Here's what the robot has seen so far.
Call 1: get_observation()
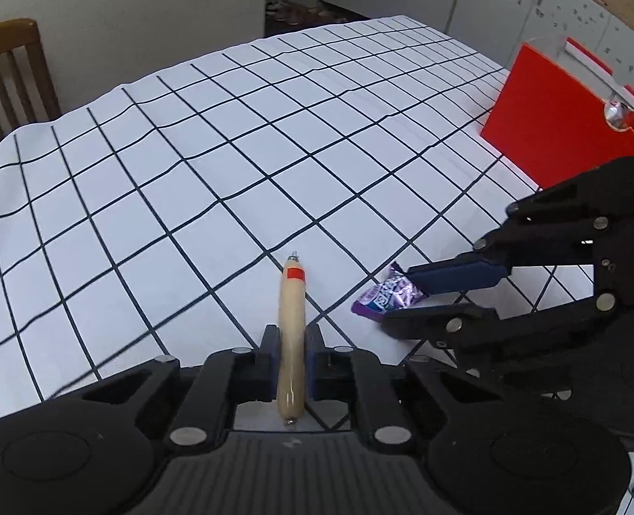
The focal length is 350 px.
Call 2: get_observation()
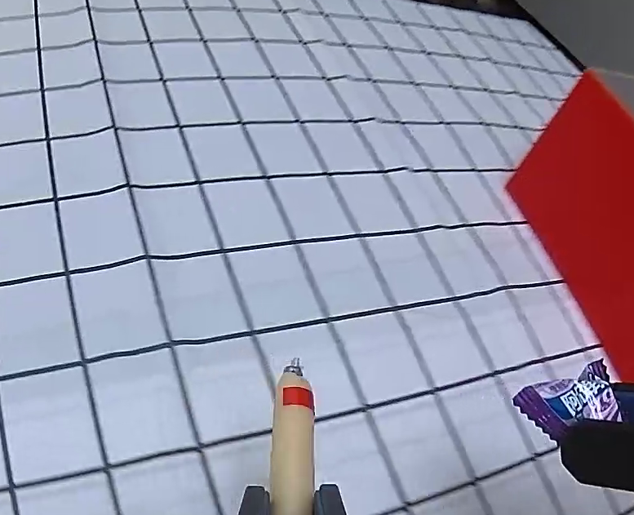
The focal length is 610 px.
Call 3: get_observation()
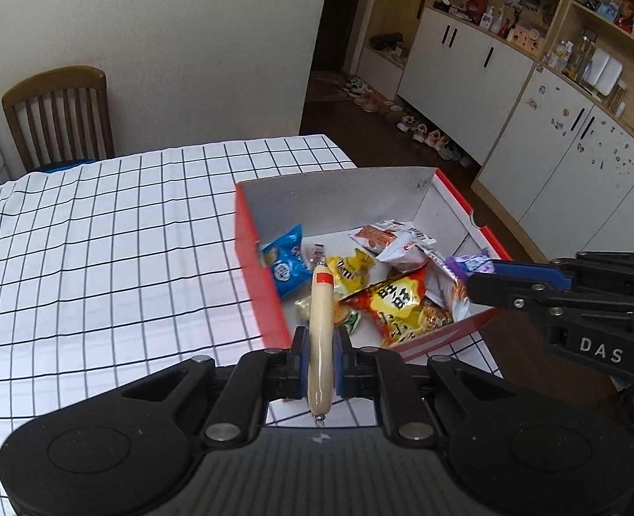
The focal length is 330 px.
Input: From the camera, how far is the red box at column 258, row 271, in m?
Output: 0.301 metres or so.
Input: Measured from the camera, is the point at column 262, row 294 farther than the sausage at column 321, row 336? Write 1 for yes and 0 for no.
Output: 1
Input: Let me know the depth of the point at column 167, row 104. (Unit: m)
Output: Its depth is about 1.048 metres.
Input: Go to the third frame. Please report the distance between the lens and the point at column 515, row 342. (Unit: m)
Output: 1.316 metres or so.
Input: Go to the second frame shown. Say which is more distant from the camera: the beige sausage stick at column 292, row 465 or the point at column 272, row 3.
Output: It would be the point at column 272, row 3.
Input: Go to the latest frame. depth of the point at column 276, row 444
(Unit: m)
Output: 0.057 metres from the camera.
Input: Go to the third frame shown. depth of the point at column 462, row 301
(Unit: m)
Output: The depth is 0.329 metres.
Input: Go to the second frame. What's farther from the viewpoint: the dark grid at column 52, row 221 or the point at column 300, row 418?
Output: The farther one is the dark grid at column 52, row 221.
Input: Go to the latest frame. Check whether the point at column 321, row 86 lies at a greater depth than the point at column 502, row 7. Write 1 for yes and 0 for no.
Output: 1
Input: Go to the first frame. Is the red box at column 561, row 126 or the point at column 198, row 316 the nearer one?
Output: The point at column 198, row 316 is closer to the camera.
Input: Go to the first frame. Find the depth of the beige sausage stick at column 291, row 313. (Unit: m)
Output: Approximately 0.159 metres.
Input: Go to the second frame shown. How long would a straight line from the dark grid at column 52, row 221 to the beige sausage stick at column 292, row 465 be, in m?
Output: I get 0.196 metres.
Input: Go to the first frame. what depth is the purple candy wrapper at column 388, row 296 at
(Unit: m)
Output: Depth: 0.186 metres.
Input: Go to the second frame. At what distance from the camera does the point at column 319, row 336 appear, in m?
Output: Somewhere near 0.287 metres.
